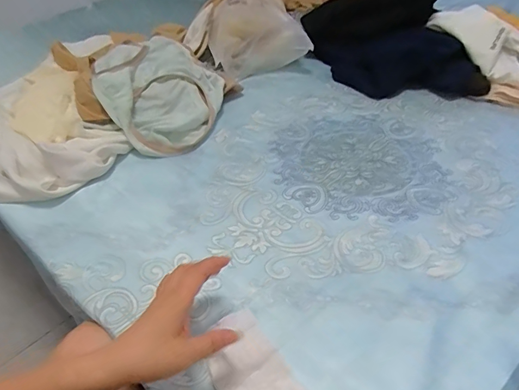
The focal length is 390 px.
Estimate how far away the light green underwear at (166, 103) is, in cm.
67.9
